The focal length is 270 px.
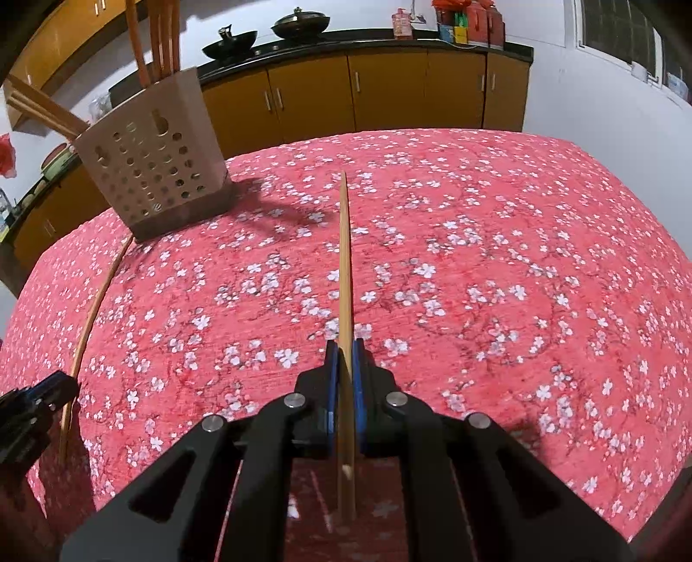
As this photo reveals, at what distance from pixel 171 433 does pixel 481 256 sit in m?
0.225

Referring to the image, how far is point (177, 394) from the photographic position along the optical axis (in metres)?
0.124

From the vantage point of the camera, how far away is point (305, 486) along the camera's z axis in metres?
0.093

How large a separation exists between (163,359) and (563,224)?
339 mm

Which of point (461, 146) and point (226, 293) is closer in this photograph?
point (226, 293)

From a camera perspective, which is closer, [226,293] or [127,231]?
[226,293]

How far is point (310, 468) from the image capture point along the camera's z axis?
0.099 m

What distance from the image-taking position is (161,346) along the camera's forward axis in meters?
0.145

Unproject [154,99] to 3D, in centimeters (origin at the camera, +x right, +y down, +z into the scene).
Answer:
(-15.0, -14.2, 13.0)

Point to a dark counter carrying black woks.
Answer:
(268, 51)

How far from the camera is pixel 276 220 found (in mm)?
214

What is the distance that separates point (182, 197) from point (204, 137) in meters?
0.062

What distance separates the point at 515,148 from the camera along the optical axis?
290 millimetres

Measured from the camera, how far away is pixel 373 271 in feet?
0.550

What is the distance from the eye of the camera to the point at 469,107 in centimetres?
119.8

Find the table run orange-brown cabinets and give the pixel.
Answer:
(346, 99)

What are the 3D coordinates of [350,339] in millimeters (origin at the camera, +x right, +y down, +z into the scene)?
(2, 28, 125)

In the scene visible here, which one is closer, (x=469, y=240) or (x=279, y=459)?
(x=279, y=459)

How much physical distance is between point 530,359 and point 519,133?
16.27 inches

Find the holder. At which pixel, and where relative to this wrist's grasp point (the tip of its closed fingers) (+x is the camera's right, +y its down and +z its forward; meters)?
(155, 160), offset (-0.170, -0.143, 0.045)
